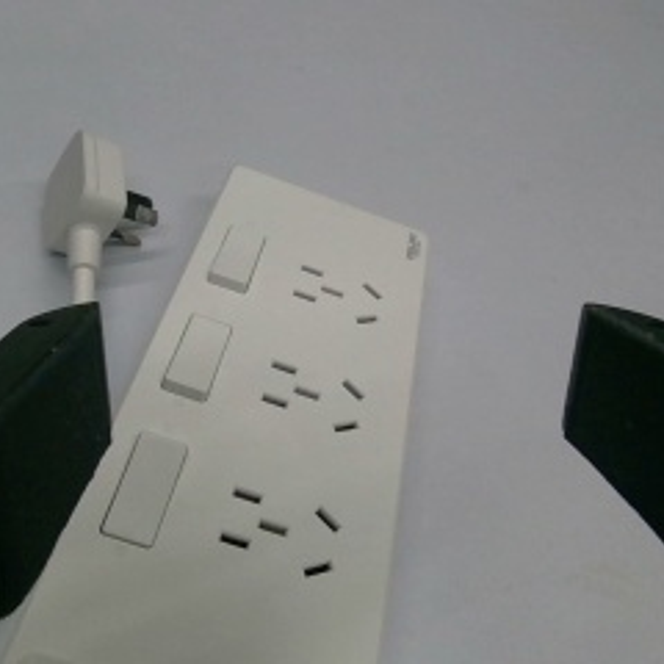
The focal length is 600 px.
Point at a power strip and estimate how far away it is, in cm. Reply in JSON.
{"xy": [222, 557], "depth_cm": 15.4}
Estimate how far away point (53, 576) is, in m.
0.14
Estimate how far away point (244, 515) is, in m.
0.16
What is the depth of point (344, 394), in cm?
19.3
